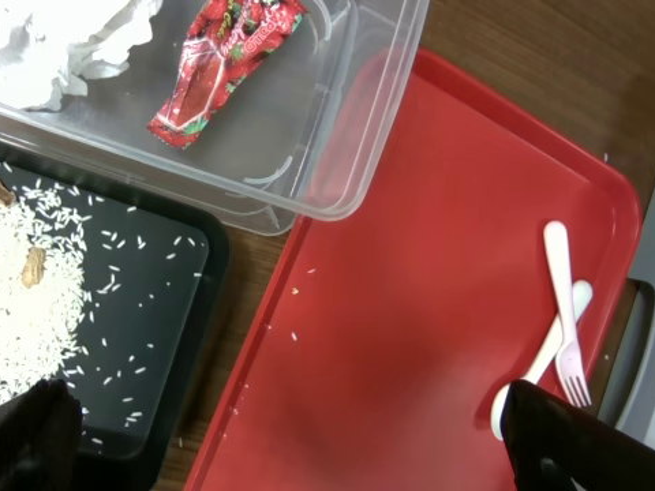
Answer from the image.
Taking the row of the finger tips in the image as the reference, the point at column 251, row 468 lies below it.
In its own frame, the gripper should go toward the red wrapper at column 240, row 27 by 0.033 m left and 0.074 m up.
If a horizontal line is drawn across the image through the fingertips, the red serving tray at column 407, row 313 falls above it.
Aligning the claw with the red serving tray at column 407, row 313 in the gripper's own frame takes 0.091 m right and 0.127 m down.
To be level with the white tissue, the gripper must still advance 0.204 m.
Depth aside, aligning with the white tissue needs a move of 0.160 m left and 0.062 m up.
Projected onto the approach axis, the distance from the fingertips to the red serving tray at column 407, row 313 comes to 0.219 m.
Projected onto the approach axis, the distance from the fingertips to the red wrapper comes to 0.253 m.
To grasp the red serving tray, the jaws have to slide right.
